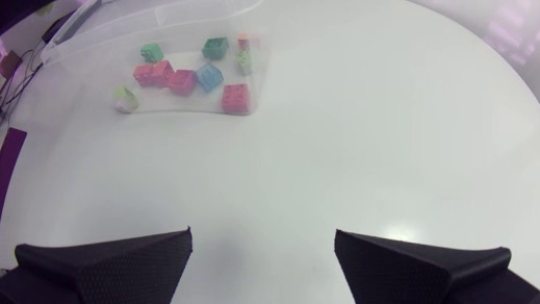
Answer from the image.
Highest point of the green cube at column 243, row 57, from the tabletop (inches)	4.4
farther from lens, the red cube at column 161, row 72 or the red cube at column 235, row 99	red cube at column 235, row 99
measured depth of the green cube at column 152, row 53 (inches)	7.3
